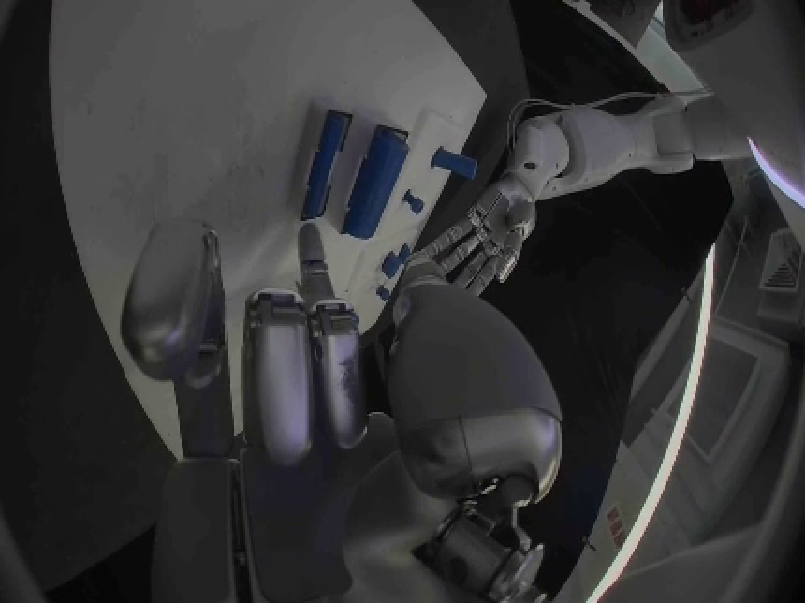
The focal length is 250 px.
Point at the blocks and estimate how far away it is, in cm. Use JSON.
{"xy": [375, 180], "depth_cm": 17.9}
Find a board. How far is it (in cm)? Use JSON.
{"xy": [186, 68], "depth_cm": 7.5}
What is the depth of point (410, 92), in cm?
19.3
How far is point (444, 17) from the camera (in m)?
0.170
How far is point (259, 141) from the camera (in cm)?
12.4
